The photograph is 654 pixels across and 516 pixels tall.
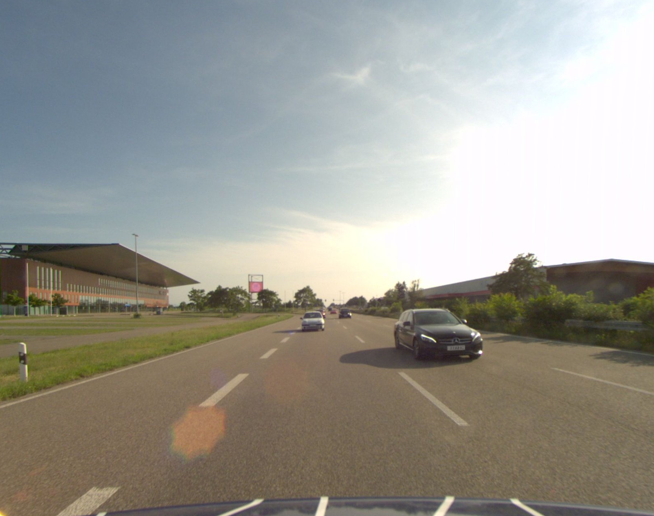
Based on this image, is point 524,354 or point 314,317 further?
point 314,317

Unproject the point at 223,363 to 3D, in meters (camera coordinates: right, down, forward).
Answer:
(-3.37, 3.43, 11.59)

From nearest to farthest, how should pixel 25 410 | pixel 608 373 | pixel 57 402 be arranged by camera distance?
pixel 25 410, pixel 57 402, pixel 608 373

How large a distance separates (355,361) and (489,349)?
17.5 ft

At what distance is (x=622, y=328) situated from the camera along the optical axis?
1285cm

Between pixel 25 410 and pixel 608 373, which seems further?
pixel 608 373

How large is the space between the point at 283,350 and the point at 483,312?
14489 millimetres

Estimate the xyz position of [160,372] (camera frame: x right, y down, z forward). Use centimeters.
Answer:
(-485, 332, 1033)

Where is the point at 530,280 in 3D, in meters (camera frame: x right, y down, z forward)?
(33.14, 3.91, 60.88)

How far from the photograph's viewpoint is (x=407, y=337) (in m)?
11.9

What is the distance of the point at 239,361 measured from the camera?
1215 cm

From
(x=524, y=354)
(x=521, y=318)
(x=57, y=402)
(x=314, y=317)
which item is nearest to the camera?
(x=57, y=402)

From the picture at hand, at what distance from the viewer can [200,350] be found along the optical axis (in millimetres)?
16092

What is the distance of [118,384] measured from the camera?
28.1 feet

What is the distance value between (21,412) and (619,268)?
90.3m

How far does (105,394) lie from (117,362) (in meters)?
6.18

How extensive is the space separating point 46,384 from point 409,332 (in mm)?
9983

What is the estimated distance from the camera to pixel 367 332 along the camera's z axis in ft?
77.0

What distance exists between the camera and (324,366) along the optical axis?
1037 centimetres

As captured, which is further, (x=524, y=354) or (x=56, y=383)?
(x=524, y=354)

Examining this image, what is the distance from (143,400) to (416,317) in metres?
9.70

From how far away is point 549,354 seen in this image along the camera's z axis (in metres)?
11.4

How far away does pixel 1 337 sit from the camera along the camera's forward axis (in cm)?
3016
